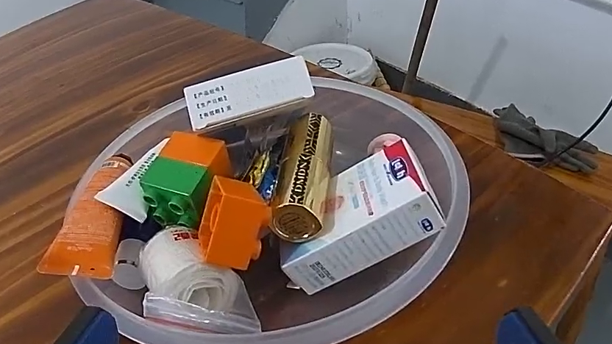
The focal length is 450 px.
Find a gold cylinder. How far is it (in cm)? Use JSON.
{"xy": [307, 178], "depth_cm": 20.8}
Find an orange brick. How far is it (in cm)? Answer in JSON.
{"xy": [233, 222], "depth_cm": 18.3}
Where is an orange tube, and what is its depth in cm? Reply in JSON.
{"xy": [90, 218], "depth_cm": 20.5}
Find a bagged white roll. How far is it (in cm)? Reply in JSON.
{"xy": [189, 277], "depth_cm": 18.5}
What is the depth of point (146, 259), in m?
0.20
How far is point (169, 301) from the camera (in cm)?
17.7
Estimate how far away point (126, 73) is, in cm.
46.1
